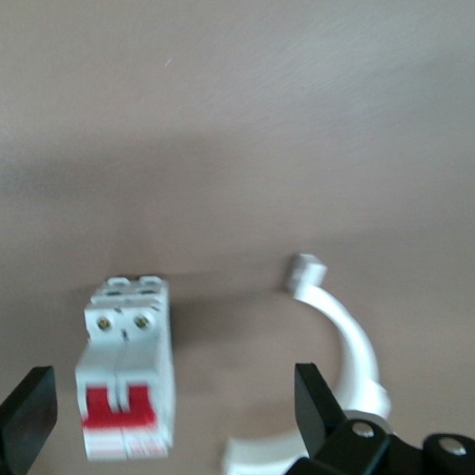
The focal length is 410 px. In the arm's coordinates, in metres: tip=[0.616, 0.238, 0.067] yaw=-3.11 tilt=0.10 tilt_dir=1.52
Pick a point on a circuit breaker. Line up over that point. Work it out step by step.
Circuit breaker: pixel (124, 369)
Where the gripper would land: (183, 302)
Error right in the image: about -0.022 m
Error up in the image: about -0.003 m
Image right, in the arm's axes = (cos(yaw), sin(yaw)) = (cos(-3.11), sin(-3.11)) = (-1.000, -0.032)
Image up, in the arm's axes = (-sin(yaw), cos(yaw)) = (0.032, -1.000)
Move = error right * image right + error up * image up = -0.022 * (-1.000, -0.032) + (-0.003) * (0.032, -1.000) = (0.022, 0.004) m
New position = tip + move = (0.616, 0.238) + (0.022, 0.004) = (0.638, 0.242) m
Length of the move = sqrt(0.022^2 + 0.004^2) = 0.022 m
Already lined up (within 0.02 m)? 0.022 >= 0.02, so no
